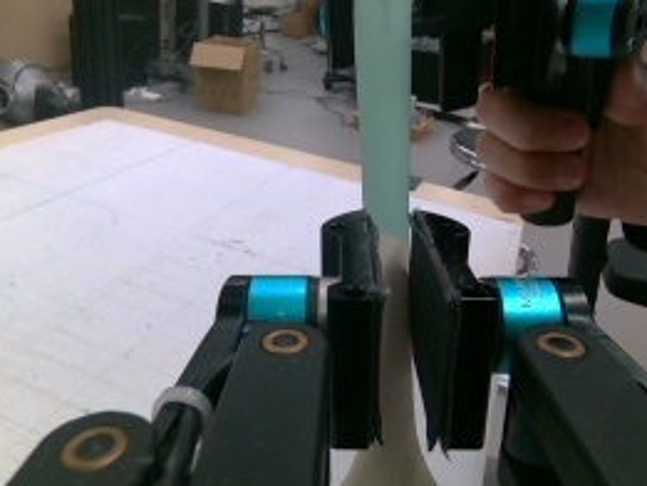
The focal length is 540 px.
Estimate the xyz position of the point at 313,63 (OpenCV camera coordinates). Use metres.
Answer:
(-0.072, -1.378, 4.096)

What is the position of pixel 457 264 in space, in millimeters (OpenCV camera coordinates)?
(22, 3, 88)

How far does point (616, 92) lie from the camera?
7.43 inches

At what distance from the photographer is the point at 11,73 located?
2.298 m

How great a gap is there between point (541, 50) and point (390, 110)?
0.067m

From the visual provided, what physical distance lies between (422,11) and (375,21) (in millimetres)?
75

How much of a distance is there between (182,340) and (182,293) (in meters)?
0.048

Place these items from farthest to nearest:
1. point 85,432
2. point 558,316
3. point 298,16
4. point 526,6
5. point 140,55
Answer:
point 298,16
point 140,55
point 526,6
point 558,316
point 85,432

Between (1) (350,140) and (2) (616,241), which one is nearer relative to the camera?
(2) (616,241)

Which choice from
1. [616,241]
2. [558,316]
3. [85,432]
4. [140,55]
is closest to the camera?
[85,432]

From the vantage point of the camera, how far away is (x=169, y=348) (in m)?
0.306

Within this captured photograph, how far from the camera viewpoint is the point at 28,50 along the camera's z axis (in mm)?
2772

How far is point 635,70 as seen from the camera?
0.184 m

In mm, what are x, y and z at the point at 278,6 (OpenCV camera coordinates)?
(-346, -1857, 4181)

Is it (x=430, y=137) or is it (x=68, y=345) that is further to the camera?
(x=430, y=137)

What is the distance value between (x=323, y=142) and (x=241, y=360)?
261.6 centimetres

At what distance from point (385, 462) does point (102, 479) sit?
0.061 meters

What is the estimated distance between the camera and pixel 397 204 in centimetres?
10.2

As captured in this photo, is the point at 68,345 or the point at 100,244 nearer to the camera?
the point at 68,345

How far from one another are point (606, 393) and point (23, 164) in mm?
555

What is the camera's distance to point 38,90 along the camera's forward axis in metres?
2.313

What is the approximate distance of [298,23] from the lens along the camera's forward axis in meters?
4.459

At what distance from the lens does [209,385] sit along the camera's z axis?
0.070m
